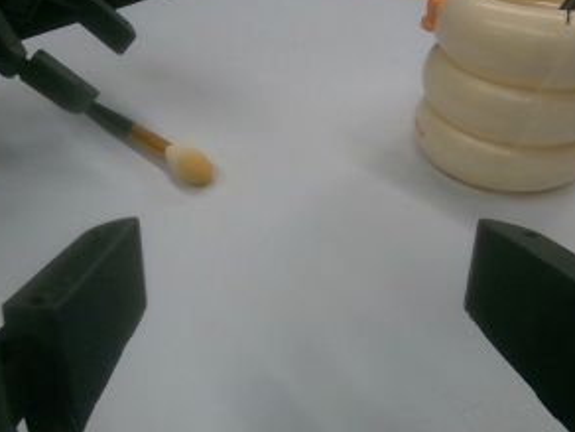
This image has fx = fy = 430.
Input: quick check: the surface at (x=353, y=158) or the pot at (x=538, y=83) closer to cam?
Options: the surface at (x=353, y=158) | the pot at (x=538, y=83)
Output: the pot at (x=538, y=83)
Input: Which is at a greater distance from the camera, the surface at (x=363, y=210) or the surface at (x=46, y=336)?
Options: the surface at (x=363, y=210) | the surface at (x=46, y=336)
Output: the surface at (x=363, y=210)
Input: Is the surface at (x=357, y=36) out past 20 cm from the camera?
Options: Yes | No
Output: Yes
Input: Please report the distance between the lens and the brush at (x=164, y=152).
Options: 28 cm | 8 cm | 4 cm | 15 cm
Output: 28 cm
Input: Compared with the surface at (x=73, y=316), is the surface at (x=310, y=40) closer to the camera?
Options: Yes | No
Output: No
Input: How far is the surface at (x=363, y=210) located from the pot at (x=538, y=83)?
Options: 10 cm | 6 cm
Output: 10 cm
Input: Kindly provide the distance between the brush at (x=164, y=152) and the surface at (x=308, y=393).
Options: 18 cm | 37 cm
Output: 18 cm
